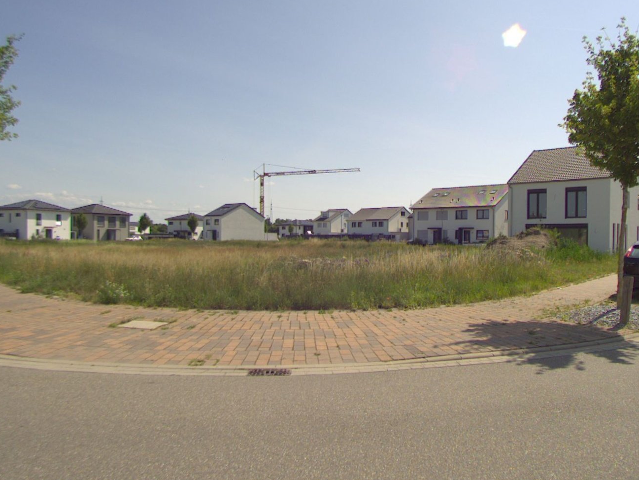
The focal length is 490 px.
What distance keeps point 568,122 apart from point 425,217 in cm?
6649

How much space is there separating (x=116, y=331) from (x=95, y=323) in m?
0.81

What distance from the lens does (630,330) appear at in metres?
8.01

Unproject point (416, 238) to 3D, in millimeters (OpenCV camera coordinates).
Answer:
(15169, -285, 75618)

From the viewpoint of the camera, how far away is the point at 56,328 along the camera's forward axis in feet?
27.6

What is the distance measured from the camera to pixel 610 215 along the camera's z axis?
3592cm

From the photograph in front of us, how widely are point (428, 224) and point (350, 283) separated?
6667cm

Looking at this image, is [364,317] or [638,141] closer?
[364,317]

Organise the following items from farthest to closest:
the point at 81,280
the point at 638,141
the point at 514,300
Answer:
the point at 81,280, the point at 514,300, the point at 638,141

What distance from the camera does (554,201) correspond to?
38781 mm

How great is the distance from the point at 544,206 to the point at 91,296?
41.4 meters

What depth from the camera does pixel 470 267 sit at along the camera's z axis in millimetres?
14926

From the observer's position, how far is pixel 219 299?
10171 mm

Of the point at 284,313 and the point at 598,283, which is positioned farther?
the point at 598,283

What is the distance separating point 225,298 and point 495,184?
70.7 meters

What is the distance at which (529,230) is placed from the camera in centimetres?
3250

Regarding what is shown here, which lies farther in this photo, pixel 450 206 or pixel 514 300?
pixel 450 206

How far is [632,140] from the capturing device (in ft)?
29.8

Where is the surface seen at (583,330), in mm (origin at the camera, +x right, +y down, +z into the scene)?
(4412, 1450, 7951)

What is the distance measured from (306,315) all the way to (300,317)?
20cm

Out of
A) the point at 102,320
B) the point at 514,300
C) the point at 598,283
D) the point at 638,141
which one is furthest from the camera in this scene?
the point at 598,283

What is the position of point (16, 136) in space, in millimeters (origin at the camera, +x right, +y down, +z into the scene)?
(-6586, -2168, 11038)

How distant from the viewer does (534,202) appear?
44.1 meters
